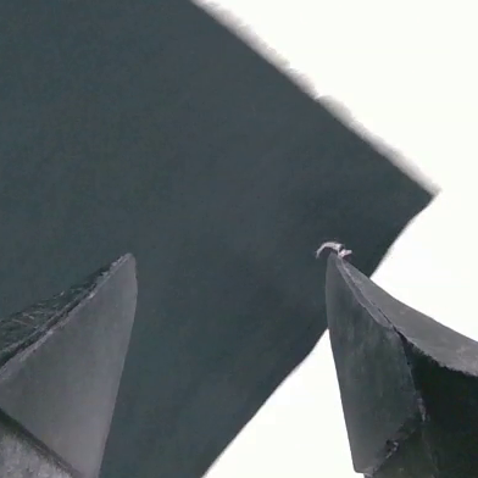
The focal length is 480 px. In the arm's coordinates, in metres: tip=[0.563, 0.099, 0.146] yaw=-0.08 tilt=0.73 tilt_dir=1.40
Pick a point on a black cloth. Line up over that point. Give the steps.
Black cloth: pixel (54, 117)
Going straight down, the gripper lands at: (220, 206)
Gap right in the picture ≈ -0.091 m
Gap up in the picture ≈ 0.050 m
Picture right, in the arm's axes = (cos(yaw), sin(yaw)) = (cos(-0.08), sin(-0.08)) = (0.997, -0.080)
Picture up, in the arm's axes = (-sin(yaw), cos(yaw)) = (0.080, 0.997)
Move = gap right × picture right + gap up × picture up = -0.091 × (0.997, -0.080) + 0.050 × (0.080, 0.997) = (-0.087, 0.057) m
Target = tip + move = (0.563, 0.099) + (-0.087, 0.057) = (0.476, 0.156) m
Distance to move = √((-0.087)² + 0.057²) = 0.104 m
Lined up before moving (within 0.02 m)? 0.104 ≥ 0.02, so no
